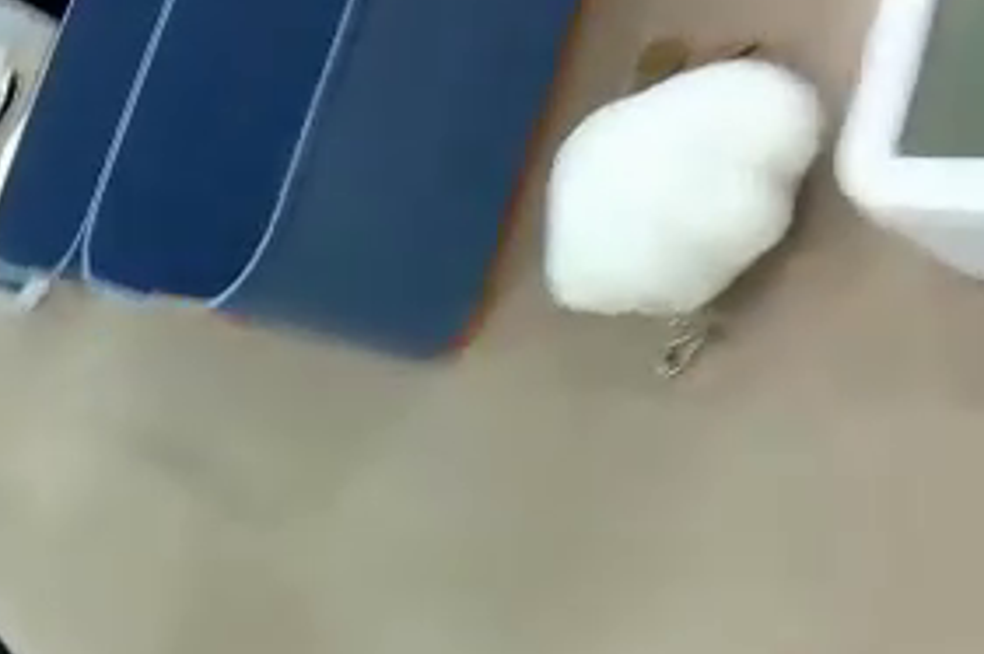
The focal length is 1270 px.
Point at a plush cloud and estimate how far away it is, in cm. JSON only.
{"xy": [684, 187], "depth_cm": 34.0}
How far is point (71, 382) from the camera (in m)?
0.85
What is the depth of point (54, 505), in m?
0.82
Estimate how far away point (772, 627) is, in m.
0.33
